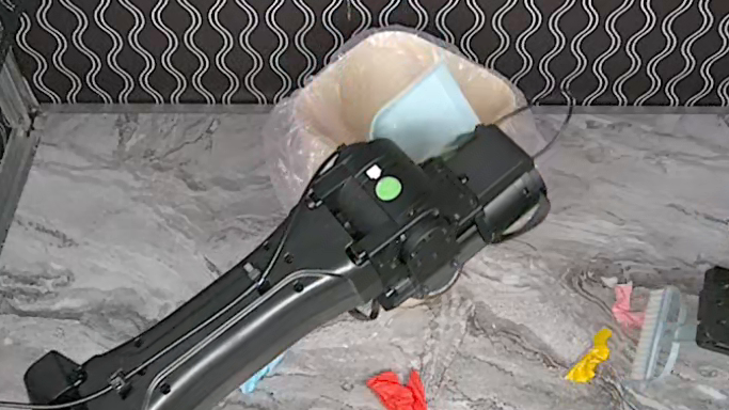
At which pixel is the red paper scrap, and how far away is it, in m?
(405, 398), 0.911 m
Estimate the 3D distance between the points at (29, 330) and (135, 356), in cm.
61.2
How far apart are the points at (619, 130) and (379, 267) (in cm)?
84.1
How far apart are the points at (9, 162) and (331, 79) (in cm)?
60.9
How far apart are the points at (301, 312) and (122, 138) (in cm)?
82.0
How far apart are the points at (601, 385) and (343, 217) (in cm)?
60.0
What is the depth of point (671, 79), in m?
1.234
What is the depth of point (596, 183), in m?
1.138
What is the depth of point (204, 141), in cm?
120.0
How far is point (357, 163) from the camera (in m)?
0.488
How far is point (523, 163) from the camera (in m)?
0.537
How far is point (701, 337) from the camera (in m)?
0.666
